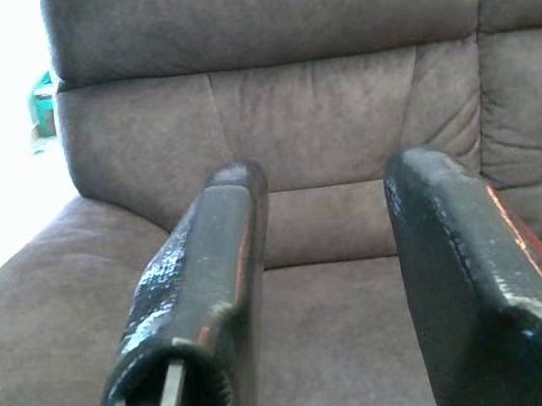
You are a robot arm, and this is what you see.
Estimate how far point (525, 62) lies from point (104, 169) in the physical scene. (Unit: centimeters) Digits only.
Answer: 66.2
Is point (444, 183) nearer the camera than point (104, 169), or is it the reverse?
Answer: point (444, 183)
What depth would a depth sensor at the camera report for point (332, 289) (centimeters)? Digits only.
Answer: 66.3
